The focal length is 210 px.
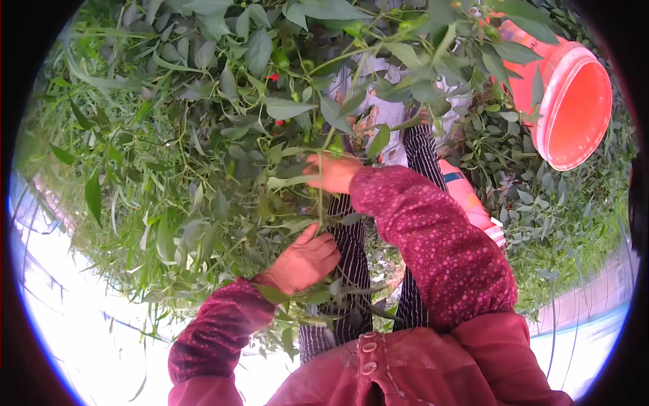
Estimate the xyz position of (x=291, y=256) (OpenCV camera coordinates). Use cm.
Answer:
(-5.6, 8.1, 32.0)

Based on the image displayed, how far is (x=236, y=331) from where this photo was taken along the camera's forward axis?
0.25 m

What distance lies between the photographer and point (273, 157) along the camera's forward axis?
1.198 ft

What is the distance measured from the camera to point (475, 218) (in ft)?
1.73

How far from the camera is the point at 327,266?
322mm

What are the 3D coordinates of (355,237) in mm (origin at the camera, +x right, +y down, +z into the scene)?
(68, 79, 496)

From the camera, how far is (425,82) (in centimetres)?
15.0

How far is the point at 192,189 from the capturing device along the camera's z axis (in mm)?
320

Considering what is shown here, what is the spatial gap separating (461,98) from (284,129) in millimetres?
547

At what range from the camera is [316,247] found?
32.9cm

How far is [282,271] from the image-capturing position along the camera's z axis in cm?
32.1

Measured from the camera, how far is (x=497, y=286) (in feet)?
0.45

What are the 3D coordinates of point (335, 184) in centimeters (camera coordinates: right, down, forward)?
(1.3, -3.2, 32.0)
